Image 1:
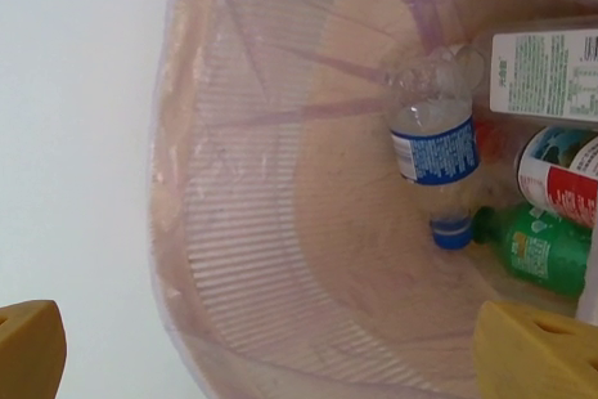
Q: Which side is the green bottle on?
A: right
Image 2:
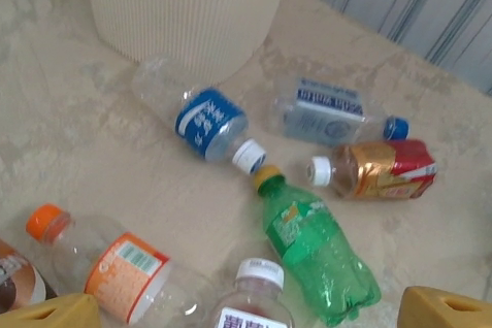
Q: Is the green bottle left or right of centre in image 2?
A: right
